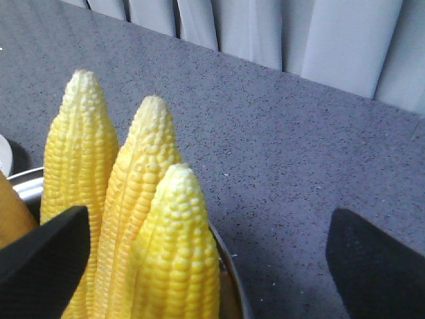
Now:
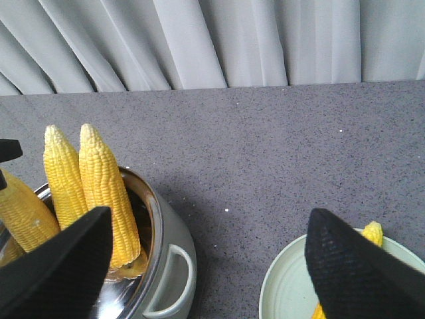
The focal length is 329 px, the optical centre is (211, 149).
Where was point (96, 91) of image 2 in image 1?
[178, 37]
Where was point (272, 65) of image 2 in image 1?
out of view
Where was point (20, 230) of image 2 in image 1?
out of view
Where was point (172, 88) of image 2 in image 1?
[283, 70]
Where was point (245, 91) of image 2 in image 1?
[398, 115]
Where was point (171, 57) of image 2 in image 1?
[307, 24]
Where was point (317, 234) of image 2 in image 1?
on the gripper
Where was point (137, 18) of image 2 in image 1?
out of view
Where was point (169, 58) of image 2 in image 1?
[304, 24]
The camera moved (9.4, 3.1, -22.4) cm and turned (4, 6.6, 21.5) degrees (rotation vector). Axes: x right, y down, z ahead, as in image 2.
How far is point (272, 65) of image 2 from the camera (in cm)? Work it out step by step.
In image 1: out of view, so can't triangulate
Depth ~ 60.9 cm
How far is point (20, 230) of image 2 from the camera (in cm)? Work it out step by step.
In image 1: out of view, so can't triangulate
Depth ~ 39.4 cm
